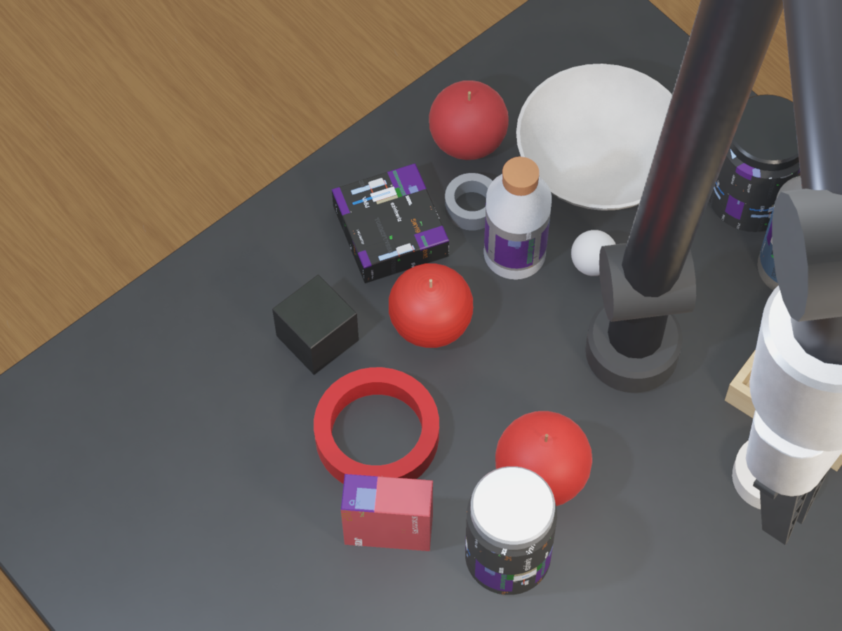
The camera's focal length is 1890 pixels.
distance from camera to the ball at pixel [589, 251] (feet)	5.3
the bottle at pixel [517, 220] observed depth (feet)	5.1
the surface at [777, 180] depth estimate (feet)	5.2
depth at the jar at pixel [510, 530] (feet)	4.6
